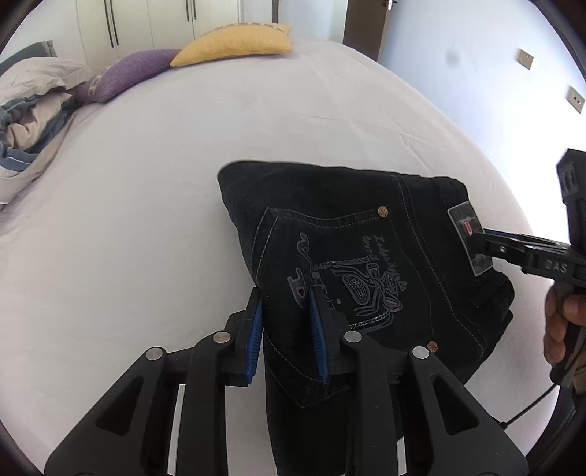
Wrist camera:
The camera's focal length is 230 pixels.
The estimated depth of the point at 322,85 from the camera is 0.395 meters.
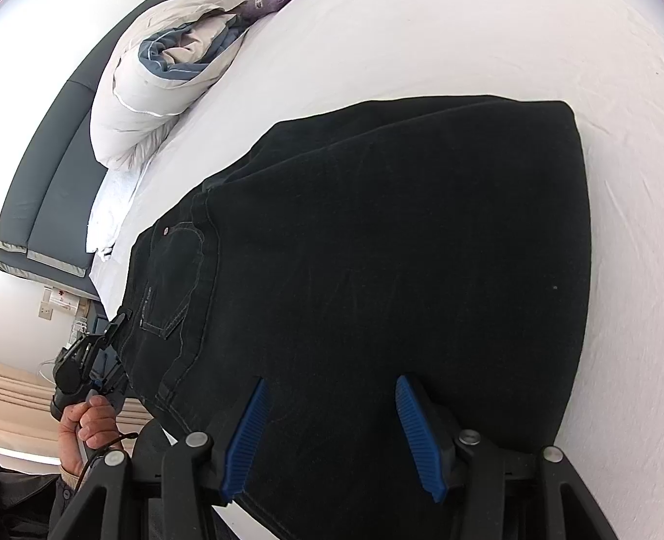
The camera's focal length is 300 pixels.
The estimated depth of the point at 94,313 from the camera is 0.996 meters.
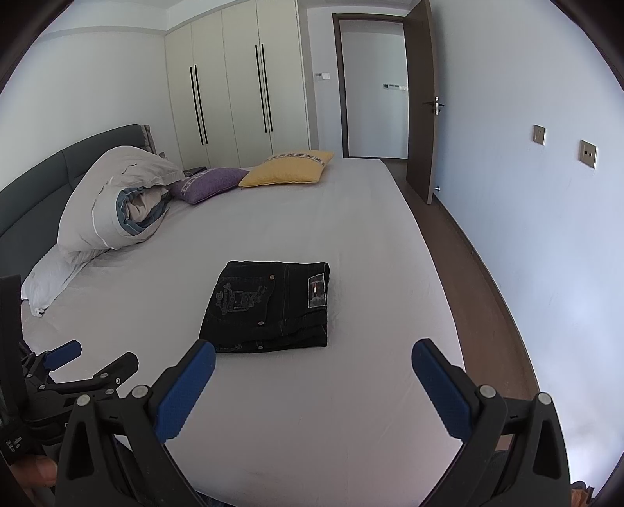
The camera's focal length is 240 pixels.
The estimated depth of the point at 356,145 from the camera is 3.303 meters.
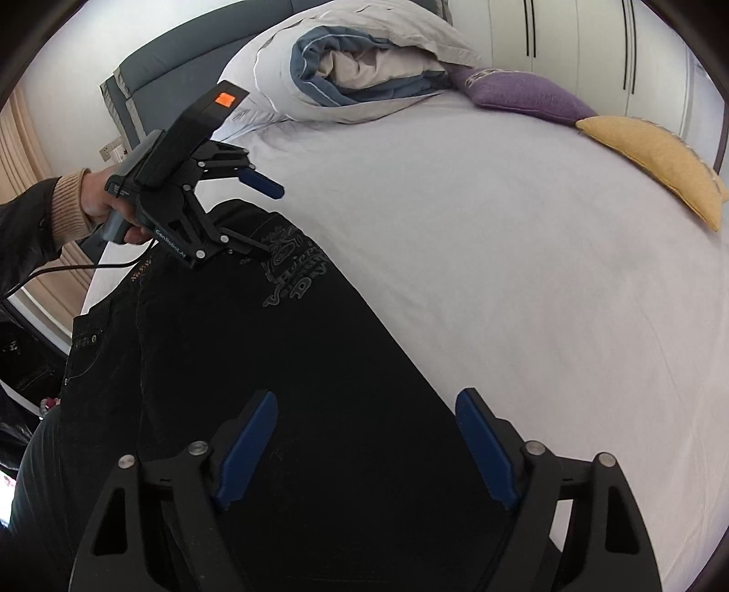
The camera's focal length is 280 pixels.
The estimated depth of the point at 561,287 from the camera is 0.192 meters.
